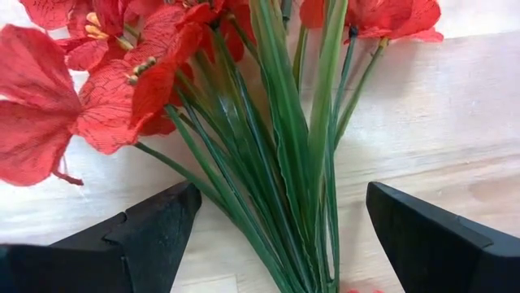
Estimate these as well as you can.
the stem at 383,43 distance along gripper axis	1.2 cm
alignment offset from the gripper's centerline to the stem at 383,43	3.7 cm right, 5.9 cm up
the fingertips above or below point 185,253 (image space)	above
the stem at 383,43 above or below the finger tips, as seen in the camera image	above
